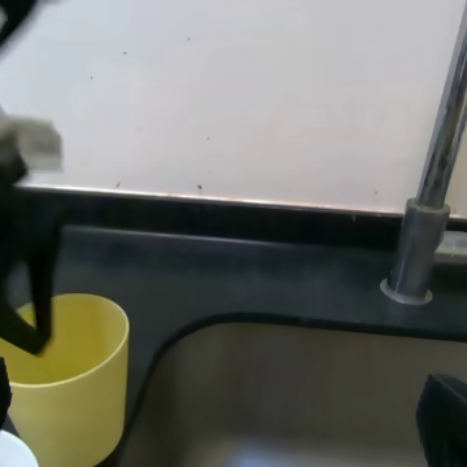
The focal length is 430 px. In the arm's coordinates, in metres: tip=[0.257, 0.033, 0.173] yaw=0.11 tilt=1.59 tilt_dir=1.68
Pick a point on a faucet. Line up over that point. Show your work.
Faucet: pixel (430, 245)
Where the gripper would land: below the picture
Gap right in the picture ≈ 0.179 m
Gap up in the picture ≈ 0.251 m
Picture right, in the arm's axes = (cos(yaw), sin(yaw)) = (cos(0.11), sin(0.11)) = (0.994, 0.110)
Picture up, in the arm's axes = (-sin(yaw), cos(yaw)) = (-0.110, 0.994)
Move = gap right × picture right + gap up × picture up = 0.179 × (0.994, 0.110) + 0.251 × (-0.110, 0.994) = (0.150, 0.269) m
Goal = tip + move = (0.257, 0.033) + (0.150, 0.269) = (0.407, 0.302) m
Distance to move = √(0.150² + 0.269²) = 0.308 m
Lined up to begin with (within 0.02 m)? 0.308 ≥ 0.02, so no
